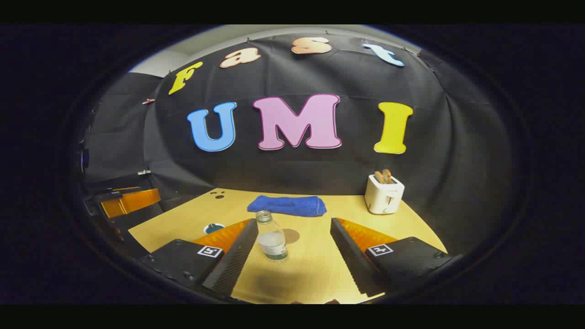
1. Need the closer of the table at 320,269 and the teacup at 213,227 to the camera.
The table is closest.
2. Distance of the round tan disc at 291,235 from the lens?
Around 44.2 cm.
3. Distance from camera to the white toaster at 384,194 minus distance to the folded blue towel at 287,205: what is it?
Estimated -17.3 cm.
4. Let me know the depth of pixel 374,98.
Pixel 374,98 sits about 50.5 cm away.
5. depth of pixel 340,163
I'd say 65.6 cm.
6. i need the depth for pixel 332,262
Depth: 30.4 cm.
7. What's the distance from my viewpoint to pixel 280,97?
I'd say 57.0 cm.
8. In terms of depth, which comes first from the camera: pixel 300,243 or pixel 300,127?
The closer one is pixel 300,243.
